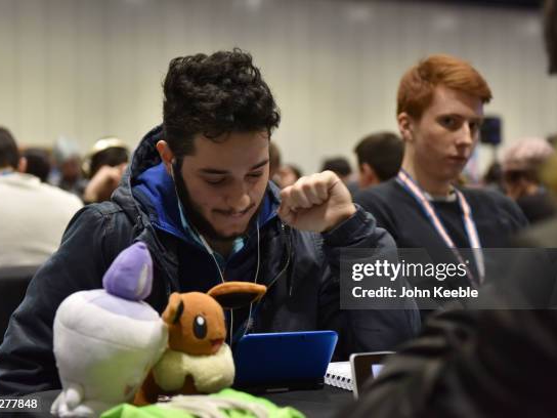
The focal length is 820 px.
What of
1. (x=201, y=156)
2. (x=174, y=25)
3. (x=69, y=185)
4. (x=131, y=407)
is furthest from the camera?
(x=174, y=25)

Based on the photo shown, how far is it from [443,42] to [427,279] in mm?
11048

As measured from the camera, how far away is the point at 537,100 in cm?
1277

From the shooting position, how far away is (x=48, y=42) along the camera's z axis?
1022cm

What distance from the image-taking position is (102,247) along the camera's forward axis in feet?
5.36

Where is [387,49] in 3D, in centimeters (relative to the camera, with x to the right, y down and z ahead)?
(160, -233, 1193)

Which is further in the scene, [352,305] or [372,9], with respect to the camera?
[372,9]

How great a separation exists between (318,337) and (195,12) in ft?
32.7

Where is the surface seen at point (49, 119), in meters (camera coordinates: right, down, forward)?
(-2.91, -1.14, 10.38)

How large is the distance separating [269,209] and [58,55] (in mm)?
9109

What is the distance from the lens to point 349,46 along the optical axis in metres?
11.7

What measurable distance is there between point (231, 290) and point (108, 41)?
9775 millimetres

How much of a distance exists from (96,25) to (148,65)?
82 centimetres

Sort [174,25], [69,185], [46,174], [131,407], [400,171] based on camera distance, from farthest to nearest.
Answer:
1. [174,25]
2. [69,185]
3. [46,174]
4. [400,171]
5. [131,407]

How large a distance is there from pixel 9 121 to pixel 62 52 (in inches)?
42.8

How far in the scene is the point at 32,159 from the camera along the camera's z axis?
512cm

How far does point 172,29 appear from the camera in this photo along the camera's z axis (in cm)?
1078

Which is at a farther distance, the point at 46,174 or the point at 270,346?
the point at 46,174

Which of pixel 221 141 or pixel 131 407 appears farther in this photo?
pixel 221 141

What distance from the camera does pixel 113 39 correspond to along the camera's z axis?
10.5 metres

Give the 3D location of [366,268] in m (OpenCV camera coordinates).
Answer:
(0.18, 0.13, 1.71)

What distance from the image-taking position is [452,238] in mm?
2850

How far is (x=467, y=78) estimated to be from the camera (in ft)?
9.41
